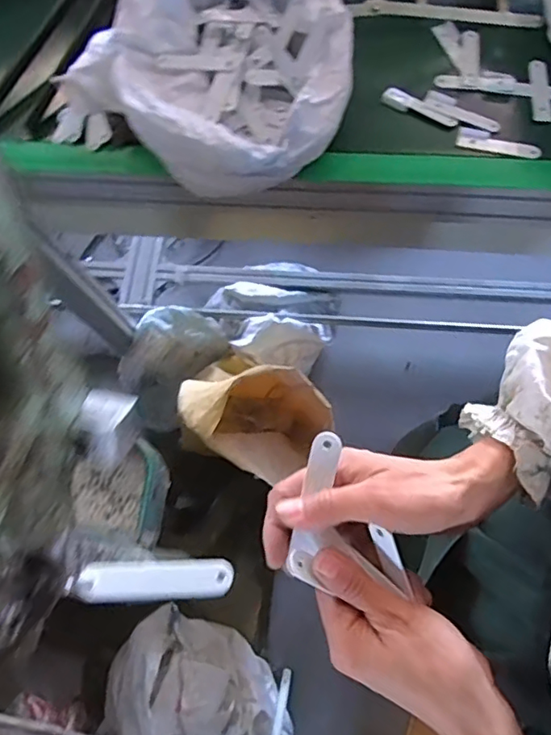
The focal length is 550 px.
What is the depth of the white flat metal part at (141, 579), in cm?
33.0
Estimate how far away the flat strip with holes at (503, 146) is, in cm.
66.6
